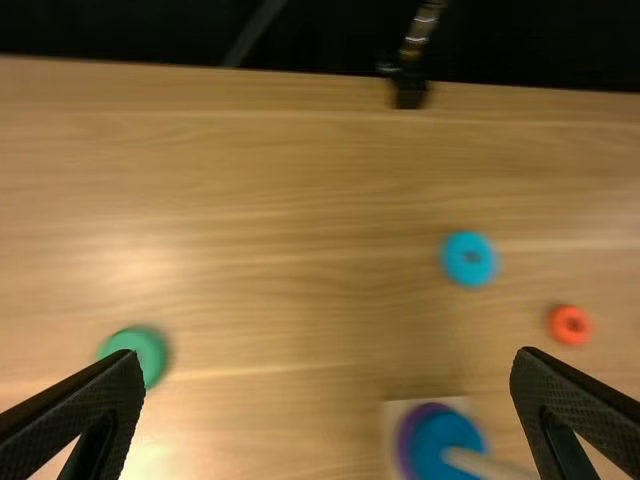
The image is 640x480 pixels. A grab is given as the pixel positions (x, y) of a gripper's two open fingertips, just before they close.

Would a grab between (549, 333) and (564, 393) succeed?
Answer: No

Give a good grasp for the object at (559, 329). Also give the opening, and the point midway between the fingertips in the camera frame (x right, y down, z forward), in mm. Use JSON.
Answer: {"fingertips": [[551, 298], [569, 354]], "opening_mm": 61, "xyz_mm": [262, 97, 428]}

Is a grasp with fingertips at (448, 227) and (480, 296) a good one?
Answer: Yes

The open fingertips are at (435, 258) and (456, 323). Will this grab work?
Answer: No

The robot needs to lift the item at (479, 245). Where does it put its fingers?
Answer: [[446, 229], [486, 294]]

